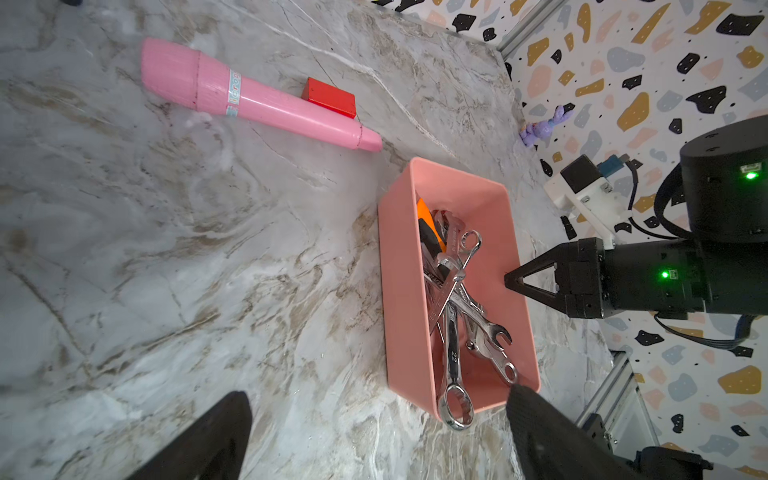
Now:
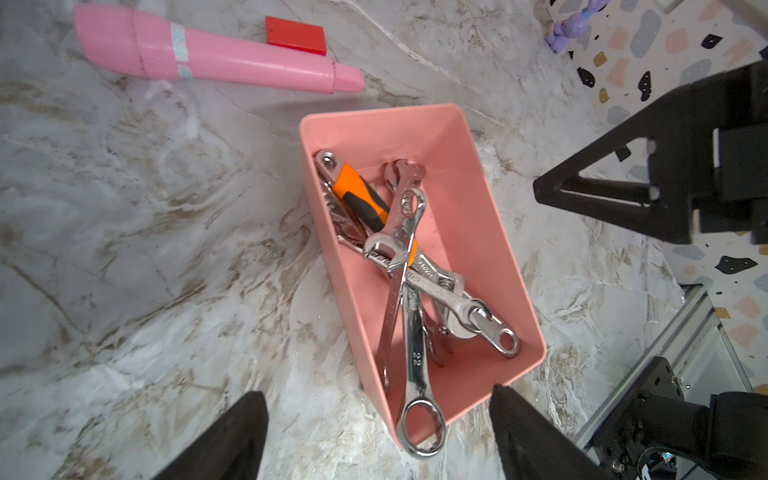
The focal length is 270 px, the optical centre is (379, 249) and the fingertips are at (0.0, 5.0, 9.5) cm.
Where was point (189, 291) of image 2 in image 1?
[201, 319]
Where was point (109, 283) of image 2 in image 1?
[121, 303]
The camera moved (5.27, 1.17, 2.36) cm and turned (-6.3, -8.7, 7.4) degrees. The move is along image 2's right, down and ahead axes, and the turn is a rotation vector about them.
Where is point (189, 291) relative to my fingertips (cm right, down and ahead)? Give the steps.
Match in image 1: (201, 319)
Lens distortion: small
Corrected for the turn = (201, 319) rotated by (6.3, 8.7, -7.4) degrees = (266, 301)
Parallax in x = 266 − 189 = 77 px
Pixels from centre = 266 − 379 = -113 px
Depth = (focal length × move right − pixels from centre × move ahead) ÷ parallax = (270 × 5.27 − (-113) × 2.36) ÷ 77 = (1422.9 − (-266.68)) ÷ 77 = 1689.58 ÷ 77 = 21.9 cm
Right of the camera ≈ -15.5 cm
Down from the camera ≈ 3.2 cm
From the fingertips = (right, down, depth) − fingertips = (-15.5, 3.2, 21.9) − (0.0, 5.0, 9.5) = (-15.5, -1.8, 12.4) cm
Between the fingers? no
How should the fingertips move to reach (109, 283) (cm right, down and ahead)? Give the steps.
Match in image 1: (121, 303)
Lens distortion: small
Corrected for the turn = (121, 303) rotated by (6.3, 8.7, -7.4) degrees = (200, 294)
Parallax in x = 200 − 109 = 91 px
Pixels from centre = 200 − 379 = -179 px
Depth = (focal length × move right − pixels from centre × move ahead) ÷ parallax = (270 × 5.27 − (-179) × 2.36) ÷ 91 = (1422.9 − (-422.44)) ÷ 91 = 1845.34 ÷ 91 = 20.3 cm
Right of the camera ≈ -20.4 cm
Down from the camera ≈ 2.4 cm
From the fingertips = (right, down, depth) − fingertips = (-20.4, 2.4, 20.3) − (0.0, 5.0, 9.5) = (-20.4, -2.6, 10.8) cm
Between the fingers? no
